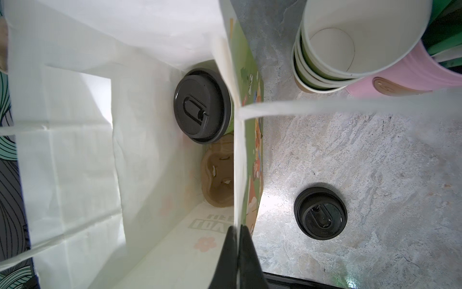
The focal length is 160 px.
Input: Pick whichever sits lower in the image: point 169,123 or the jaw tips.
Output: The jaw tips are lower in the image.
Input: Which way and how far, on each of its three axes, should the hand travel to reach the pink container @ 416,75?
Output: Estimate: 17 cm right, 7 cm up and 10 cm forward.
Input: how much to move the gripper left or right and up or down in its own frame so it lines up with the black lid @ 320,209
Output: In the gripper frame, pointing the fingers straight at the black lid @ 320,209 calls for a shift of 15 cm right and 14 cm down.
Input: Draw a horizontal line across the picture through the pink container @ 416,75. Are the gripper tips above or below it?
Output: In the picture, the gripper tips are below the pink container @ 416,75.
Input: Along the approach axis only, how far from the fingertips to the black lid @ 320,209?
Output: Roughly 15 cm.
